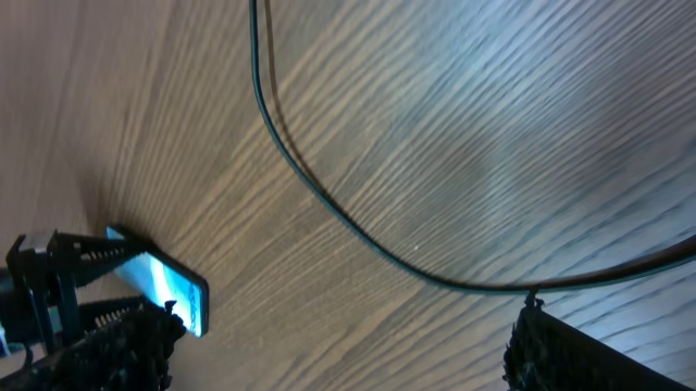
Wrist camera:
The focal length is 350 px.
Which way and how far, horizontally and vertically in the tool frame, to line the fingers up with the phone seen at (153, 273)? Left 20.8 cm; down 16.5 cm
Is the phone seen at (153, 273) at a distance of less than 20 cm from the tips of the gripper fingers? No
